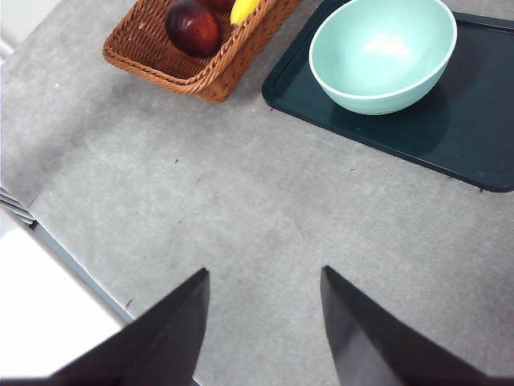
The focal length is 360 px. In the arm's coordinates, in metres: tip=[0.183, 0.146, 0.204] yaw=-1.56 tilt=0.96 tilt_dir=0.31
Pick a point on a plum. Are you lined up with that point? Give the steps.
Plum: pixel (193, 26)
Where the gripper would land if lowered vertically: (357, 347)
Gap right in the picture ≈ -0.130 m
Gap up in the picture ≈ 0.335 m
Picture right, in the arm's axes = (cos(yaw), sin(yaw)) = (cos(-1.56), sin(-1.56)) = (0.011, -1.000)
Picture up, in the arm's axes = (-sin(yaw), cos(yaw)) = (1.000, 0.011)
Move = gap right × picture right + gap up × picture up = -0.130 × (0.011, -1.000) + 0.335 × (1.000, 0.011) = (0.334, 0.134) m
Target = tip + move = (0.183, 0.146) + (0.334, 0.134) = (0.517, 0.280) m
Distance to move = √(0.334² + 0.134²) = 0.360 m
Lined up (within 0.02 m)? 0.360 ≥ 0.02, so no
